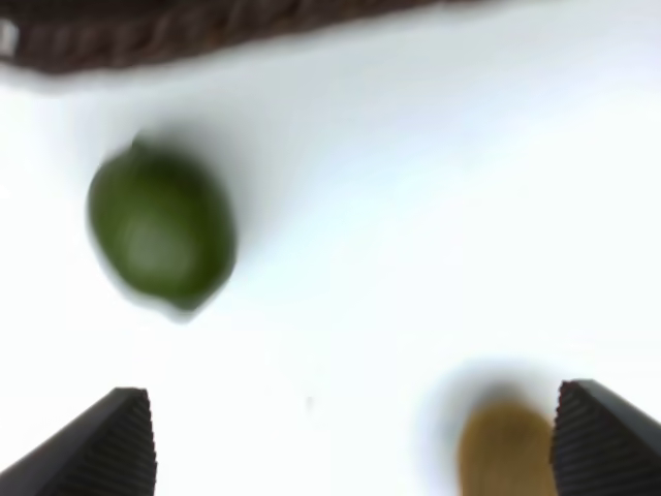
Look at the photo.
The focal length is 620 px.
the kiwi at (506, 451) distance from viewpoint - 12 in.
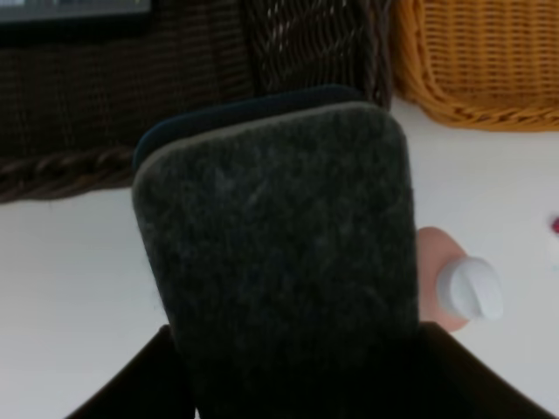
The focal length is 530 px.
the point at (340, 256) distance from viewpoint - 4 in.
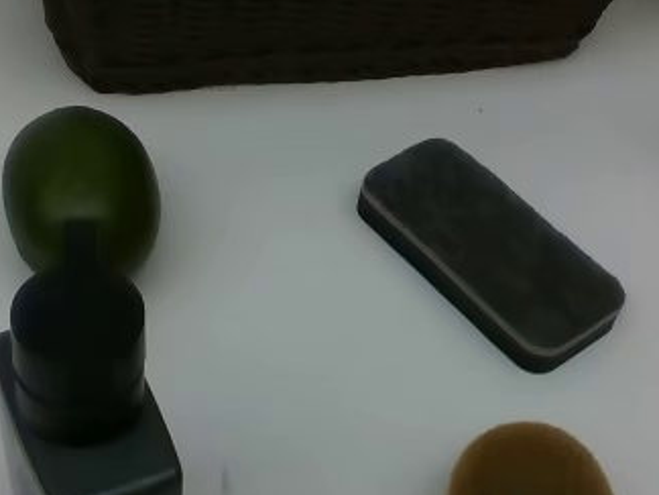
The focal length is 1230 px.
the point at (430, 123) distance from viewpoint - 22 in.
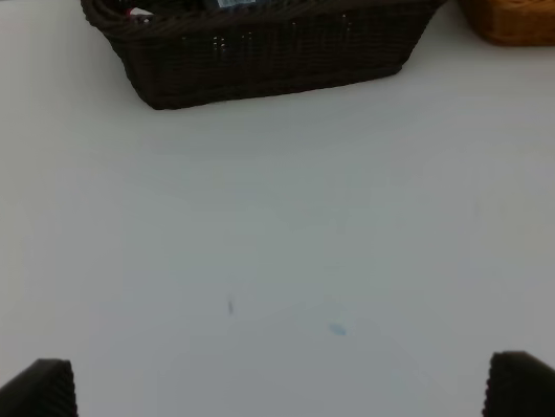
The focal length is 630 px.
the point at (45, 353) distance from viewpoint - 16 in.
